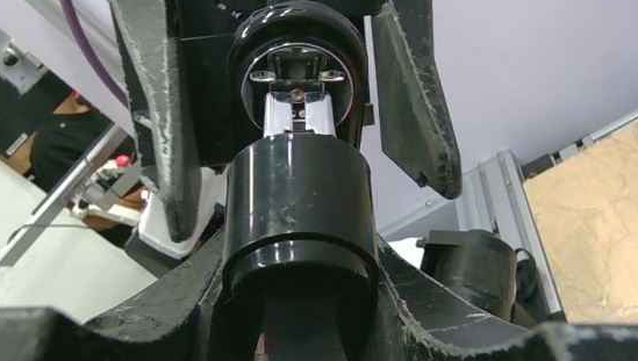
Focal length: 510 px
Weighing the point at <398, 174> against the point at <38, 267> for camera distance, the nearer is the point at <398, 174>.
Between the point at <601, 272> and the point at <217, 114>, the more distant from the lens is the point at <601, 272>.
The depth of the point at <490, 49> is 0.600 m.
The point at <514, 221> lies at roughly 0.588 m from the camera.
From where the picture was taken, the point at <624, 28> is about 0.562 m away.
